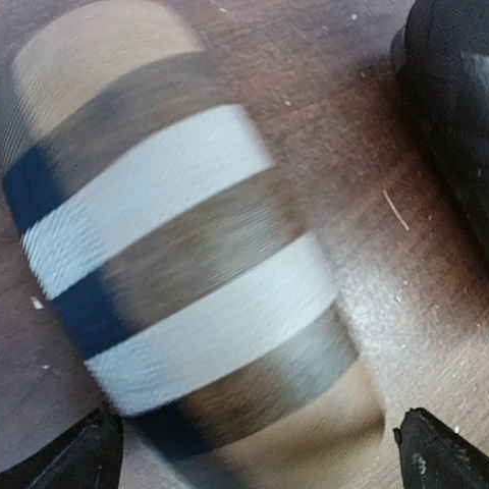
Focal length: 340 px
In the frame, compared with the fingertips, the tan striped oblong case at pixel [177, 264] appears higher.
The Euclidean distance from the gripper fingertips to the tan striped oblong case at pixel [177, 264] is 6.0 cm.
